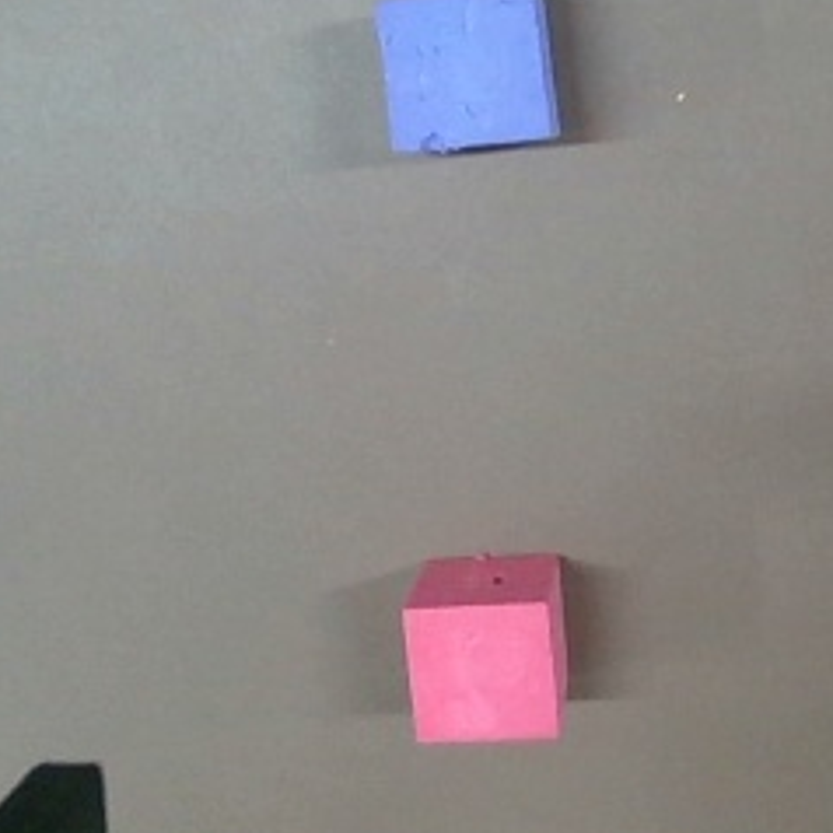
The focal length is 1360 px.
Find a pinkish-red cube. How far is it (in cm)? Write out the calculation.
Location: (488, 649)
Opposite edges: (486, 554), (486, 743)
Apparent span = 743 − 554 = 189 px
True span ≈ 8.1 cm
Distance = focal length × true span / apparent span = 1360 × 8.1 / 189 = 58.3 cm
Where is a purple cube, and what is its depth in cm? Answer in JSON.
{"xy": [467, 64], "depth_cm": 51.4}
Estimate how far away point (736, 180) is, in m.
0.574
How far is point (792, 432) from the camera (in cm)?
59.1
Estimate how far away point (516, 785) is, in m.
0.625
